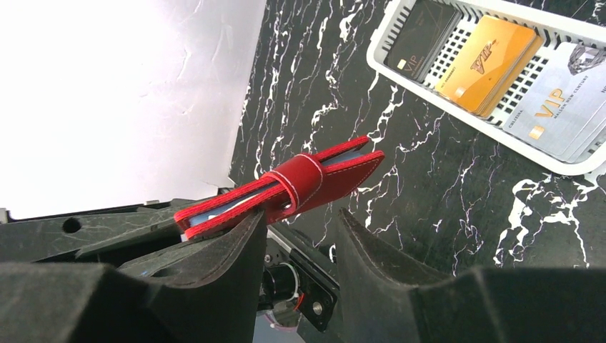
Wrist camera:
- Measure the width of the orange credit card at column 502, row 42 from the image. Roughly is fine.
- 56 millimetres.
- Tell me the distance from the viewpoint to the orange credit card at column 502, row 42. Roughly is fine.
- 302 millimetres.
